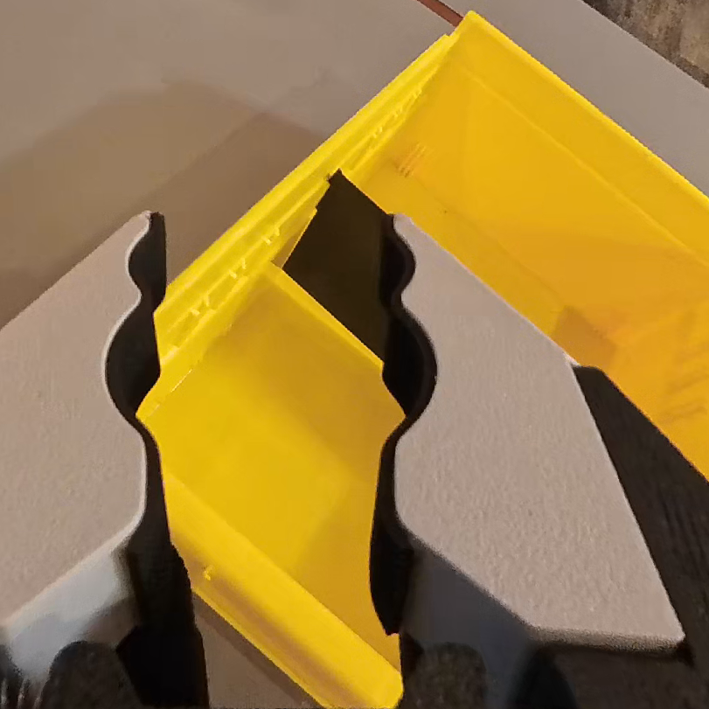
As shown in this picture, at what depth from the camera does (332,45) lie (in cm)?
46.9

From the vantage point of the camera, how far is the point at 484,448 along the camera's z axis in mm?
85

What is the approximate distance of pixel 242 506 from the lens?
298 mm

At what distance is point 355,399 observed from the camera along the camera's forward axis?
0.348 m

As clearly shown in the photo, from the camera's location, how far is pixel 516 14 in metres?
0.602

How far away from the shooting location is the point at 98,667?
0.060m

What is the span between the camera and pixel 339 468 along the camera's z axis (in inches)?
12.91

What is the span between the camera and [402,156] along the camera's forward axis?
42.8 centimetres
